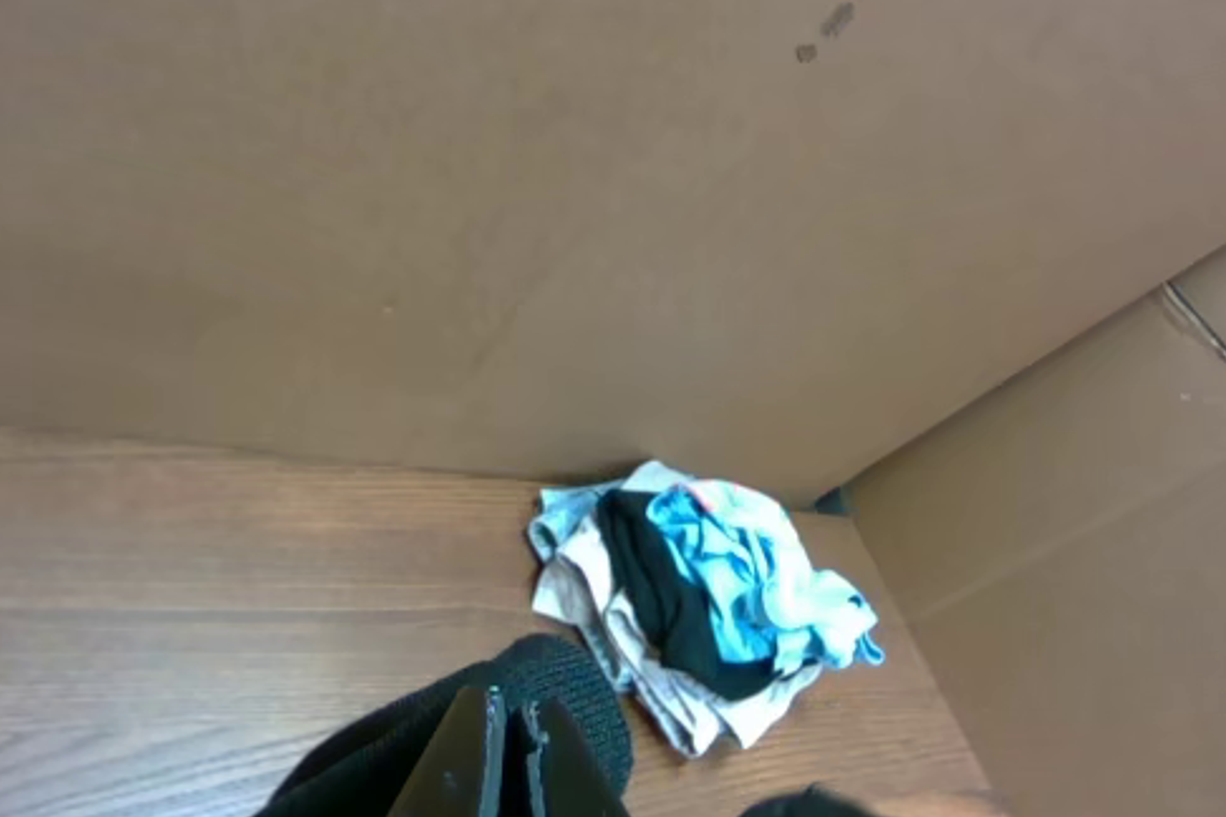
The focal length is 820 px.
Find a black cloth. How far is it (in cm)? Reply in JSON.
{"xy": [664, 596], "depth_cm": 74.2}
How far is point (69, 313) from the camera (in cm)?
57.1
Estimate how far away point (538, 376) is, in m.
0.752
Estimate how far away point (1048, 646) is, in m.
0.958
